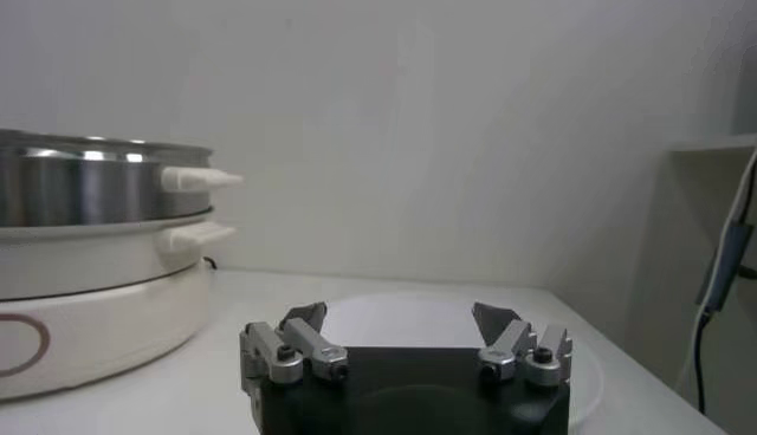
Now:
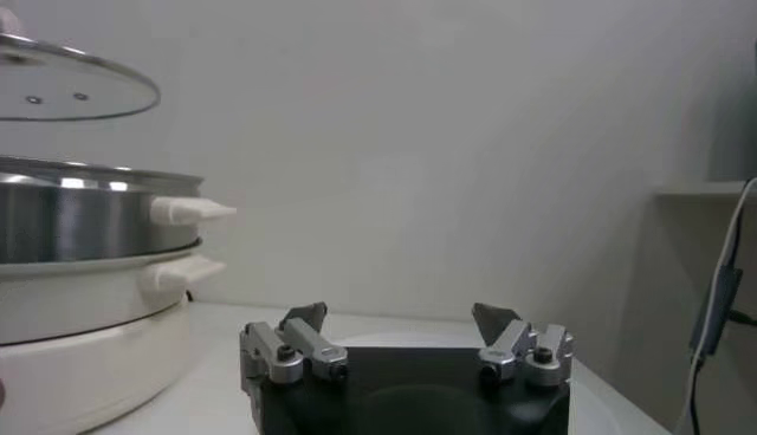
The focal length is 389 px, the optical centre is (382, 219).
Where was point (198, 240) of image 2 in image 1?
[210, 207]
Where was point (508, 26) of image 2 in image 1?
out of view
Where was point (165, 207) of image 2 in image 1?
[173, 176]
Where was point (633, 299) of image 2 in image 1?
[646, 261]
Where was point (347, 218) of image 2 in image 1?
[356, 186]
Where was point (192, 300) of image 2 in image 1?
[215, 268]
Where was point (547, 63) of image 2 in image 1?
[555, 20]
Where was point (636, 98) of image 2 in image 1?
[653, 52]
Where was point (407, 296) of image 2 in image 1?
[417, 260]
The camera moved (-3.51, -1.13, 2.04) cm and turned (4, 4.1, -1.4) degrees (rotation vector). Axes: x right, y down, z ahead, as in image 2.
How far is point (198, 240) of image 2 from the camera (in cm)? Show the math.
In image 1: (210, 207)
Lens distortion: small
With the camera's turn undone = (210, 207) rotated by (-4, -4.1, 1.4) degrees = (176, 230)
Disparity in x = 176 - 198 = -22 px
Pixels from centre = 176 - 382 = -206 px
Depth = (focal length * move right - pixels from centre * move ahead) / disparity = (389 * (-3.51) - (-206) * 2.04) / (-22) = (-1365.39 - (-420.24)) / (-22) = -945.15 / (-22) = 43.0 cm
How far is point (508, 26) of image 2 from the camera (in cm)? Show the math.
In image 1: out of view, so can't triangulate
Depth by eye: about 70.0 cm
